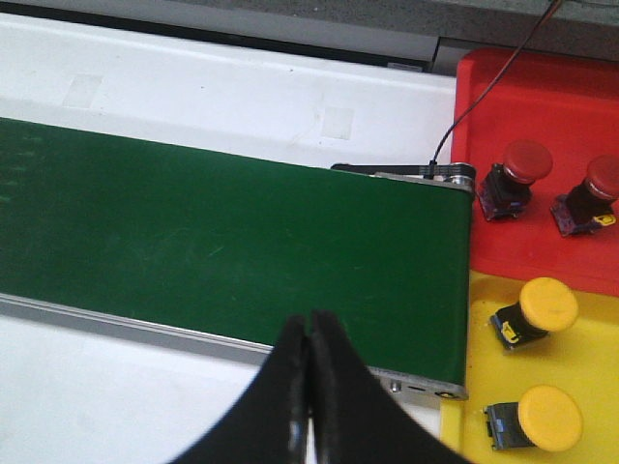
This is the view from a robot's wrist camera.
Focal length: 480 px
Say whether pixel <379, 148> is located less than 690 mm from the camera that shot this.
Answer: Yes.
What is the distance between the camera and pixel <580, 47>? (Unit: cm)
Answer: The depth is 45 cm.
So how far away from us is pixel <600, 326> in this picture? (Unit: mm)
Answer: Close to 386 mm.
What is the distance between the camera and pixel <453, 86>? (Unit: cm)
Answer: The camera is 52 cm from pixel <453, 86>.
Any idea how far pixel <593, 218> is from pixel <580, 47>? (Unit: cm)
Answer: roughly 17 cm
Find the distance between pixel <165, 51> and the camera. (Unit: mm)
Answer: I'd estimate 548 mm.
